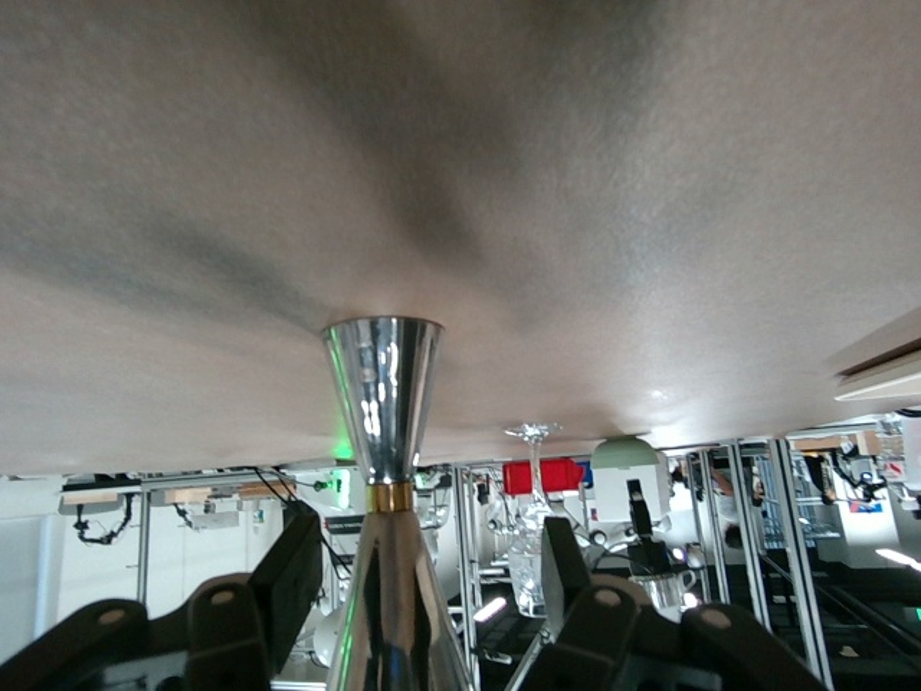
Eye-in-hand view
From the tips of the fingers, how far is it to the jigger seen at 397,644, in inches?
Roughly 1.1 inches.
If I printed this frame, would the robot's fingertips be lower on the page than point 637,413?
Yes.
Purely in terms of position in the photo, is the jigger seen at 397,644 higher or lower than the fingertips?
Lower.
